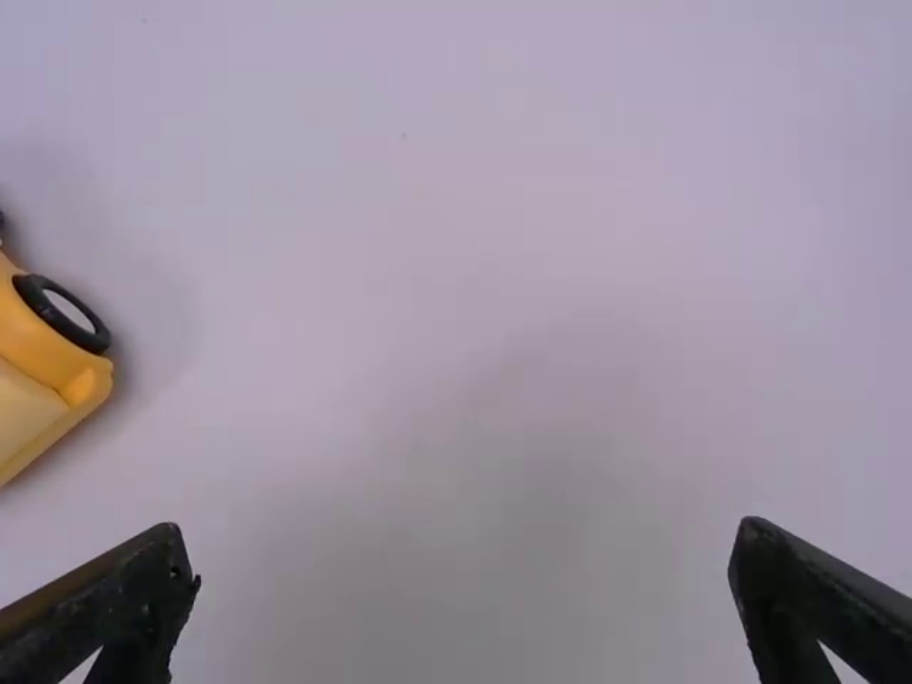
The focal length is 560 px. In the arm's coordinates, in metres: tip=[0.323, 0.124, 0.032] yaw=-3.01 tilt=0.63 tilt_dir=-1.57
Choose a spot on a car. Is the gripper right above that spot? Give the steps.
Car: at (54, 366)
Going straight down, the gripper lands at: (440, 509)
Error right in the image ≈ -0.096 m
Error up in the image ≈ 0.038 m
Image right, in the arm's axes = (cos(yaw), sin(yaw)) = (cos(-3.01), sin(-3.01)) = (-0.991, -0.131)
Image up, in the arm's axes = (-sin(yaw), cos(yaw)) = (0.131, -0.991)
Move = error right × image right + error up × image up = -0.096 × (-0.991, -0.131) + 0.038 × (0.131, -0.991) = (0.100, -0.025) m
New position = tip + move = (0.323, 0.124) + (0.100, -0.025) = (0.423, 0.099) m
Length of the move = √(0.100² + (-0.025)²) = 0.103 m
Lined up (within 0.02 m)? 0.103 ≥ 0.02, so no
